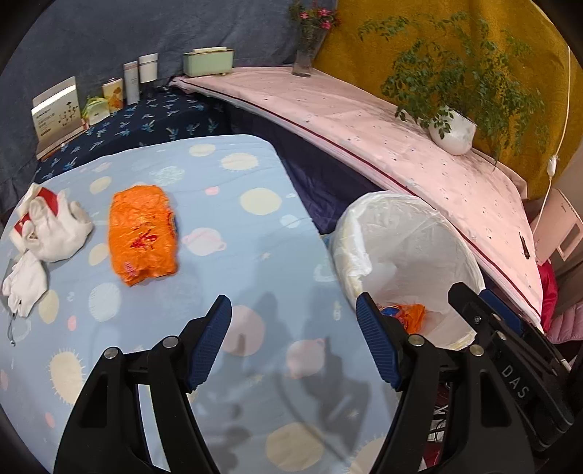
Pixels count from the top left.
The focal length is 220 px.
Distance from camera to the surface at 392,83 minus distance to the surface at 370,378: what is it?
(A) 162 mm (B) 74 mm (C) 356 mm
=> (C)
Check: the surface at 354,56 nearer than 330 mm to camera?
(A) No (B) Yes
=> (A)
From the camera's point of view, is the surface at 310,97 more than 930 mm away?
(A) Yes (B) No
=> (B)
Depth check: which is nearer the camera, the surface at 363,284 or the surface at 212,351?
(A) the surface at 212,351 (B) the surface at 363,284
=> (A)
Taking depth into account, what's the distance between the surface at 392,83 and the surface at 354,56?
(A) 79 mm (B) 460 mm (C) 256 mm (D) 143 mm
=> (B)
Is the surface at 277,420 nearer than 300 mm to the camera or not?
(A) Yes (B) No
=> (A)
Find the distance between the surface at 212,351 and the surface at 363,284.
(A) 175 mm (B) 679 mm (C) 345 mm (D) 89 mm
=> (A)
